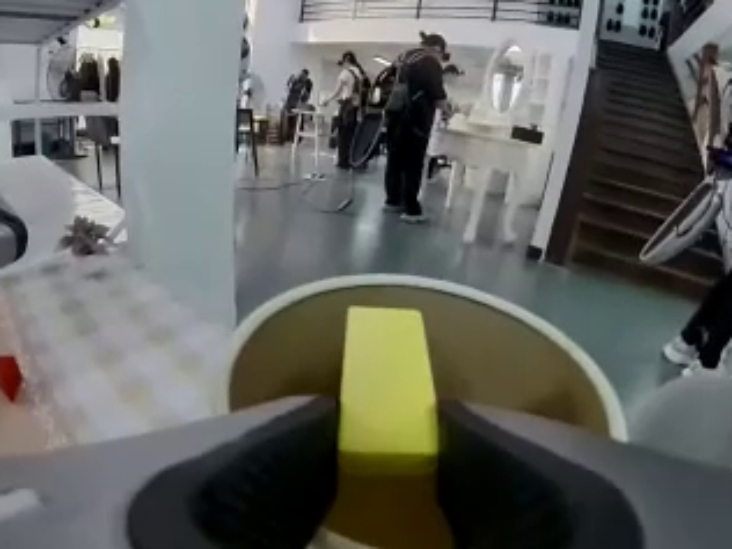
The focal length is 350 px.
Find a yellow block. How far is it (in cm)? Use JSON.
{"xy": [390, 404], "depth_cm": 10.8}
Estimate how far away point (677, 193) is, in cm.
251.3
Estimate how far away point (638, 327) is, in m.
1.57
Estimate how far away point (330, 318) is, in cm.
20.5
